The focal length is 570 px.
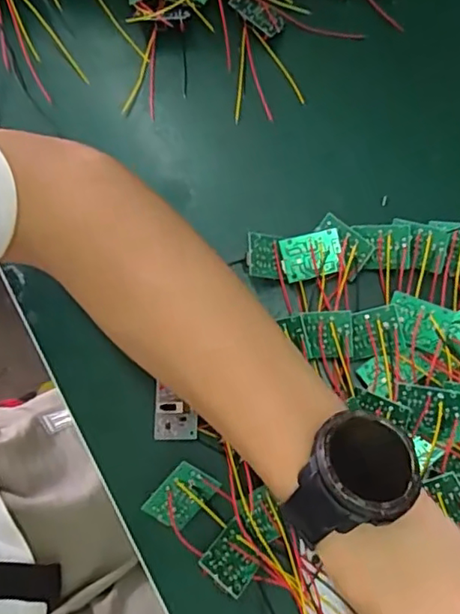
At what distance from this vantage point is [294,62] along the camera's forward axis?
1.260 feet

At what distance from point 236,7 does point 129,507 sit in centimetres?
31.9

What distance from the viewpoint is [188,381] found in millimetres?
268

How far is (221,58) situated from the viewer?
0.382 meters

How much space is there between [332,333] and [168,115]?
0.185 m

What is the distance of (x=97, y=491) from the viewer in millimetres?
449

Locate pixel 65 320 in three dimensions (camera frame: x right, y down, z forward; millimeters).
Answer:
(-94, 8, 350)

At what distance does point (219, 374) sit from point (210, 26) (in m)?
0.252

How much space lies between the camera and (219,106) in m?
0.376

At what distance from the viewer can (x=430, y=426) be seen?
289mm

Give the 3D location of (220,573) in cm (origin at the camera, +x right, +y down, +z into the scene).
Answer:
(-0.3, 13.2, 28.6)

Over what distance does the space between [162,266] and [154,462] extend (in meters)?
0.119

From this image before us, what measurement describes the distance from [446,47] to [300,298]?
20.3cm

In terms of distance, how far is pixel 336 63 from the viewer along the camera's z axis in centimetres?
37.6

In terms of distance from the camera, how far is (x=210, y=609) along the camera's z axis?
30.3cm

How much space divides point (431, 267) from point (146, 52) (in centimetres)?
24.1

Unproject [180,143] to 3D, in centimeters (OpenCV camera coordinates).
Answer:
(-3.0, -10.7, 37.7)

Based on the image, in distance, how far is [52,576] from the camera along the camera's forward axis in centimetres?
42.7
